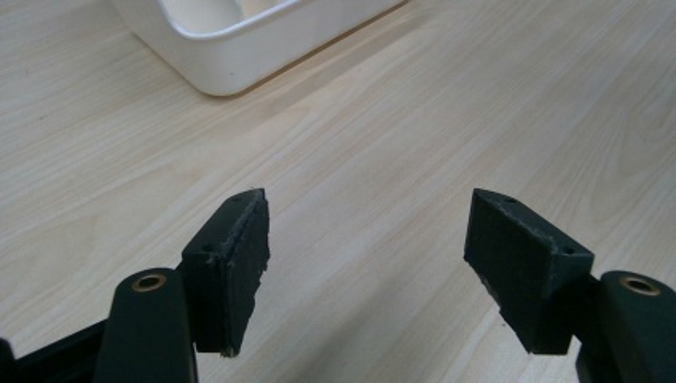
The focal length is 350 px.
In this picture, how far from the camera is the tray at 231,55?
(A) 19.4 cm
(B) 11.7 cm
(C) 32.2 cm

A

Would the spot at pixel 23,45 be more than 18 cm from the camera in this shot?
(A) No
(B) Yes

B

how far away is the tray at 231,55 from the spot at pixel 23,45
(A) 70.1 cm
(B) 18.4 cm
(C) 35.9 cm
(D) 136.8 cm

B

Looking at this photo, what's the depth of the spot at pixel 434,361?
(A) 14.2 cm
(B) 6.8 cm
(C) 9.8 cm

A

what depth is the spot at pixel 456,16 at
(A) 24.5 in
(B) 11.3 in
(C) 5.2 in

B

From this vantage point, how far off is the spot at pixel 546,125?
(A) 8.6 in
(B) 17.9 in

A

